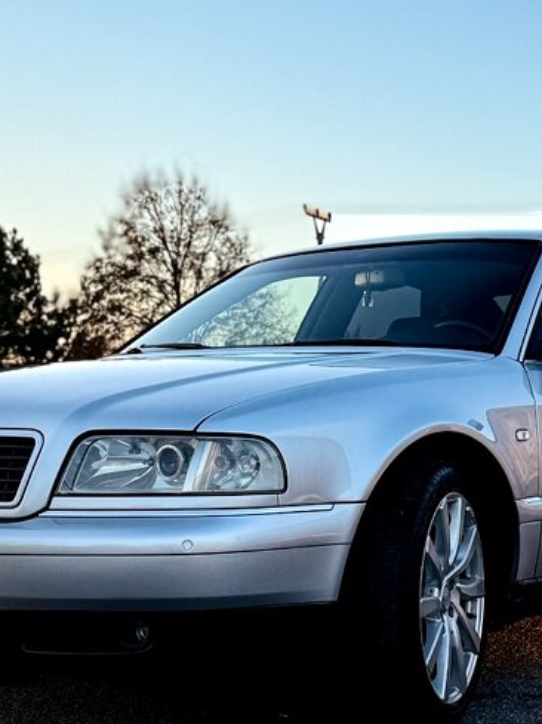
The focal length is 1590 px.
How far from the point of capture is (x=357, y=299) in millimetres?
5830

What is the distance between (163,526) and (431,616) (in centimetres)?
95

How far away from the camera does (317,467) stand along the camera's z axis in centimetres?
423

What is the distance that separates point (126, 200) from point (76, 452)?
130 feet

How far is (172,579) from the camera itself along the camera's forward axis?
13.1 ft

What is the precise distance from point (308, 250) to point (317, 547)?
2.36 m

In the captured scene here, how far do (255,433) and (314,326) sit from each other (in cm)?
172

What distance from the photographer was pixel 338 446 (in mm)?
4295

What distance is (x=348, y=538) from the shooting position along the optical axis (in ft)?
14.0

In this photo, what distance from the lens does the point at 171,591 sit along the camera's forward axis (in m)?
4.00

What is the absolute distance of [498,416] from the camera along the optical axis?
4922mm

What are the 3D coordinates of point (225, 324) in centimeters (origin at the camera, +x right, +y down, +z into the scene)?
(-17, -14, 601)

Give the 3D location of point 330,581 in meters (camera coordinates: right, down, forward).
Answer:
(0.16, 0.58, 4.21)

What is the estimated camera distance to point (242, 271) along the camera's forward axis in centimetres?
657

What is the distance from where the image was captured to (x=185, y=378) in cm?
459

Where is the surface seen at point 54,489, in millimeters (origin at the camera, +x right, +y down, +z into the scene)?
(-564, 333, 4181)

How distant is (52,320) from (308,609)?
173 ft

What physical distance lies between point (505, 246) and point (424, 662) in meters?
1.88
